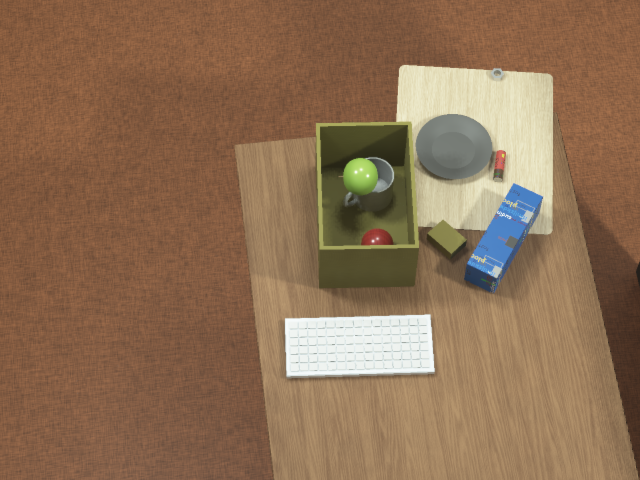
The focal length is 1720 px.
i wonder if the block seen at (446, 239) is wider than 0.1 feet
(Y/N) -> Y
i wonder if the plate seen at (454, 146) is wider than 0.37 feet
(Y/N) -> Y
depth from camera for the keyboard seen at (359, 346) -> 11.5 feet
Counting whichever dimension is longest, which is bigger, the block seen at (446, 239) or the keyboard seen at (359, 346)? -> The keyboard
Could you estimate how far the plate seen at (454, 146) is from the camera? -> 12.3 feet
